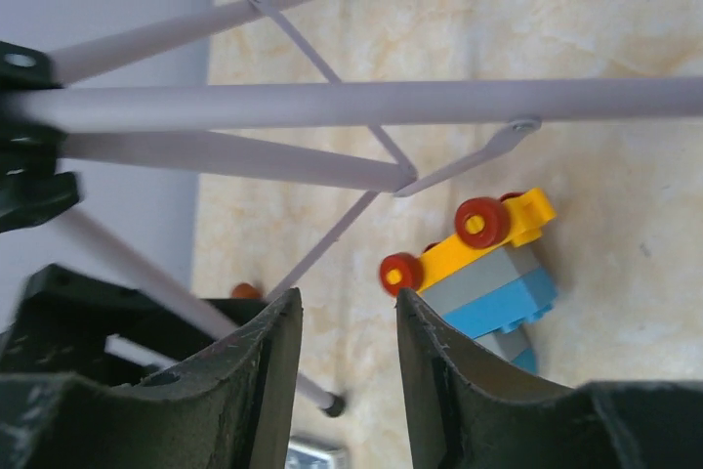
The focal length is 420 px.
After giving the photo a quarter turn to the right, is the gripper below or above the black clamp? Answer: below
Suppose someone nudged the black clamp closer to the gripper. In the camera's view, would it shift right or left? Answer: right
